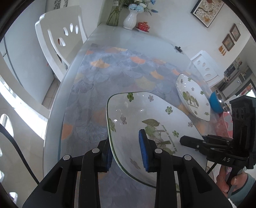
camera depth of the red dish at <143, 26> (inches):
21.9
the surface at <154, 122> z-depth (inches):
6.9
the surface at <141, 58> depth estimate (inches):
13.6
